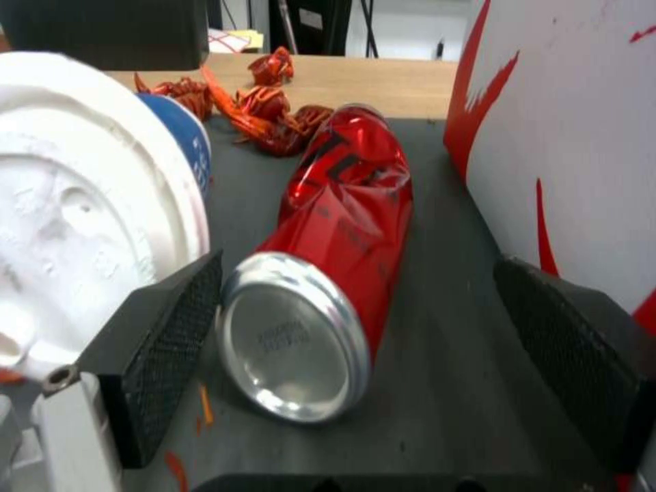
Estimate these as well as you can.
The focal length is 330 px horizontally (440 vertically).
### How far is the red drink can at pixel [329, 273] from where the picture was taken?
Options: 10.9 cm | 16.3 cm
10.9 cm

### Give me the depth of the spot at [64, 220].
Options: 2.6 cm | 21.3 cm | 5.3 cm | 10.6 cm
10.6 cm

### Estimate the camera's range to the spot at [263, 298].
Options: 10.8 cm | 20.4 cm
10.8 cm

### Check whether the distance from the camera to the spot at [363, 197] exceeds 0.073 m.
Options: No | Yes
Yes

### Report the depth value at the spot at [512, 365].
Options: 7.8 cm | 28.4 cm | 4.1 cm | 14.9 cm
14.9 cm

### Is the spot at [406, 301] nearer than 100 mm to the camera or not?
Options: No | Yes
No

